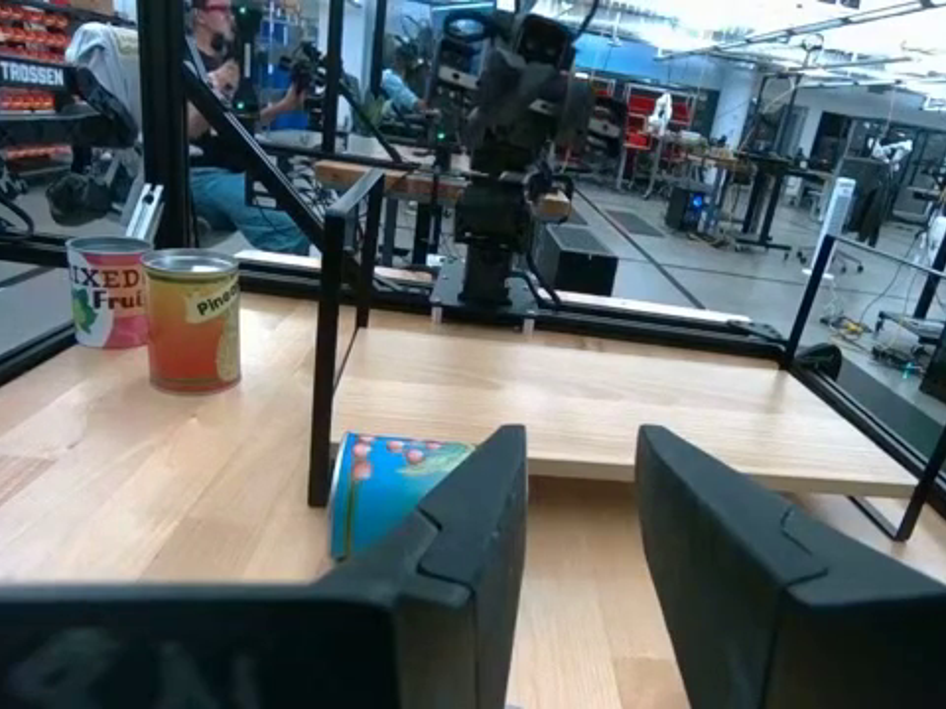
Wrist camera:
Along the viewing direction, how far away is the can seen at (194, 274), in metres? Somewhere near 0.459 m.
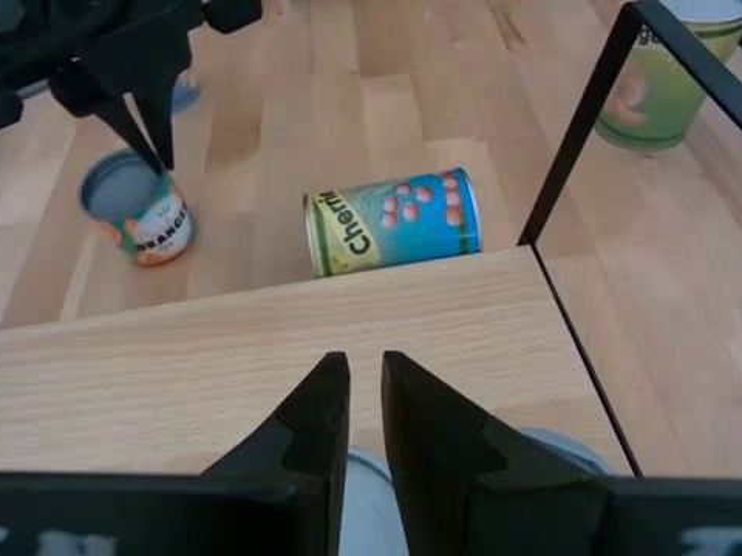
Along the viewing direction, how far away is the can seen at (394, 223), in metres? Somewhere near 0.287 m.
